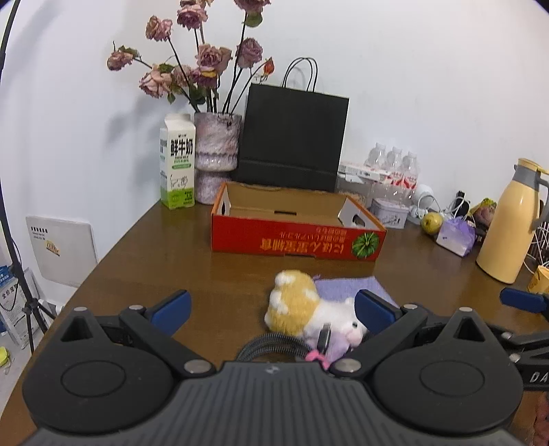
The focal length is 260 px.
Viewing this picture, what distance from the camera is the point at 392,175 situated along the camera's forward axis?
27.70 inches

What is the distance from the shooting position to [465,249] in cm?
54.5

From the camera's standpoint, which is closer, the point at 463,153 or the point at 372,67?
the point at 372,67

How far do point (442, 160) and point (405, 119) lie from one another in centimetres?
21.2

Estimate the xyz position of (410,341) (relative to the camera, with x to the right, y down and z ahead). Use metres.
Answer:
(0.049, 0.040, 0.075)

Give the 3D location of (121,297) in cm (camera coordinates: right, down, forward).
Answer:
(-20.6, 9.4, 29.6)

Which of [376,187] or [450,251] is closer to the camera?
[450,251]

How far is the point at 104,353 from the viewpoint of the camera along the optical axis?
0.05 metres

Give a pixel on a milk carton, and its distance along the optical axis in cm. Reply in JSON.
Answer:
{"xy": [177, 161], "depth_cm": 55.8}

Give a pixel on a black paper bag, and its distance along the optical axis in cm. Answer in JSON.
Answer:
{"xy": [292, 140], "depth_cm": 60.2}

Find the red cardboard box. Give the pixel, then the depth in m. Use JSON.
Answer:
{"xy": [294, 236], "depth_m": 0.439}

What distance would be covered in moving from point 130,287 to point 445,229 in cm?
72.8

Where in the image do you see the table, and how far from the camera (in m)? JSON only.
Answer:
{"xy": [144, 260], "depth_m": 0.384}

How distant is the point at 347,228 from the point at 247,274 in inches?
7.55

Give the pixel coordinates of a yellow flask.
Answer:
(511, 223)

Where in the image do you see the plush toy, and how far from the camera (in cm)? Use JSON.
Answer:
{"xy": [308, 307], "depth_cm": 26.1}

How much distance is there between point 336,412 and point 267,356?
0.23 m

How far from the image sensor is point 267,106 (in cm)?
56.9

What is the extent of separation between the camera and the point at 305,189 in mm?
641

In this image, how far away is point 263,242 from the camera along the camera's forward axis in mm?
439

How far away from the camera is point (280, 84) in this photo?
0.64 meters

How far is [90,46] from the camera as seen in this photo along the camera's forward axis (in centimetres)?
51.5

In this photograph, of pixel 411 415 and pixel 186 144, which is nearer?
pixel 411 415
